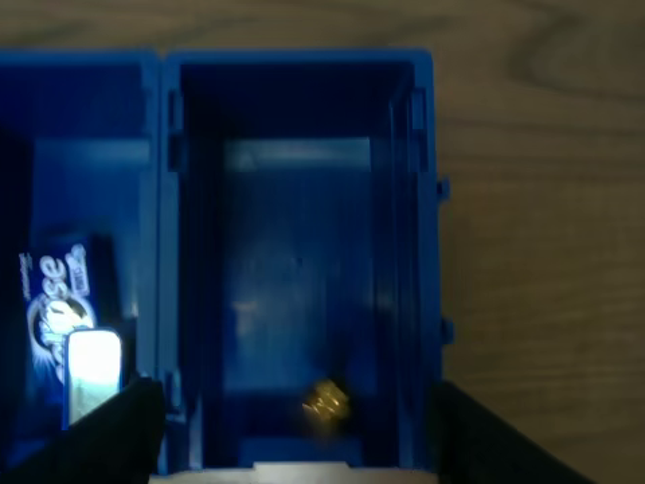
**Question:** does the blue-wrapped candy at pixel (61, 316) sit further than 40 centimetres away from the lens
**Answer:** No.

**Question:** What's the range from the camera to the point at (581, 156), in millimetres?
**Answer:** About 260 millimetres.

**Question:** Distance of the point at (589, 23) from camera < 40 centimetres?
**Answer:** Yes.

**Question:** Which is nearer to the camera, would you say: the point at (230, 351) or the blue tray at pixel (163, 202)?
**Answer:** The blue tray at pixel (163, 202).

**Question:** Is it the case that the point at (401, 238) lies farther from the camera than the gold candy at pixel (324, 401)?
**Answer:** No.

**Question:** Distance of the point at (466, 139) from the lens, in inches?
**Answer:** About 10 inches.

